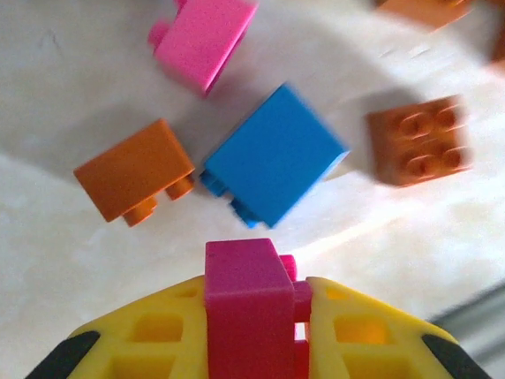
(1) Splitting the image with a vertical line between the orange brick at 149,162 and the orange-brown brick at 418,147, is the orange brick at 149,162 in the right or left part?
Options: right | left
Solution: left
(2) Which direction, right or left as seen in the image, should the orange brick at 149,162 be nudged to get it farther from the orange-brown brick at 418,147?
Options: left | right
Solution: left
